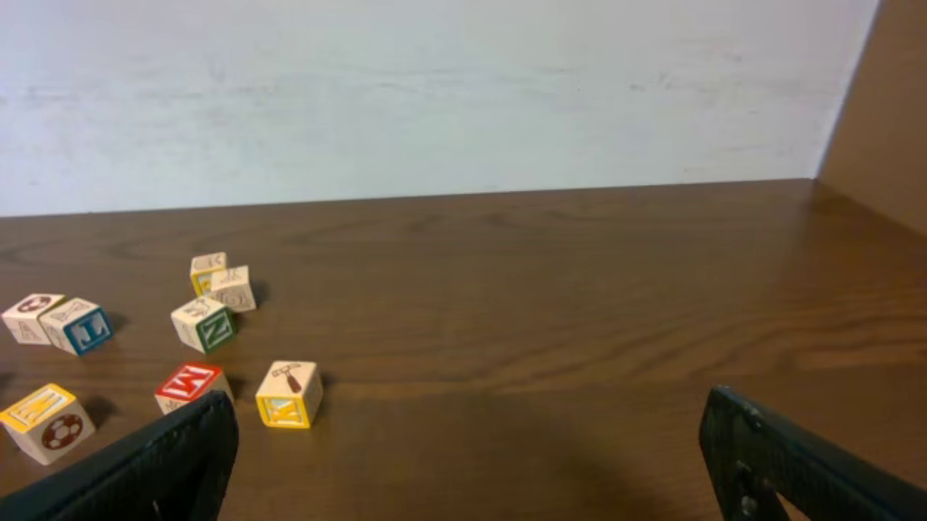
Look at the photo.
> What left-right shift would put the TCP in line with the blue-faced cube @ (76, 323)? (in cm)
29.1 cm to the left.
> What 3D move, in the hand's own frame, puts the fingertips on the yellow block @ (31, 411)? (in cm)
25.4 cm to the left / 12.6 cm down / 13.9 cm forward.
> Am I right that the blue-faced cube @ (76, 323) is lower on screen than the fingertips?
No.
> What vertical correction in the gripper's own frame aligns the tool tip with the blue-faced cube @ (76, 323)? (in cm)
12.0 cm down.
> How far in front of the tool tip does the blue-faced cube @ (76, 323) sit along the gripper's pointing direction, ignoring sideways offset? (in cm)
22.6 cm.
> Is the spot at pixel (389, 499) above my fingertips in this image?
No.
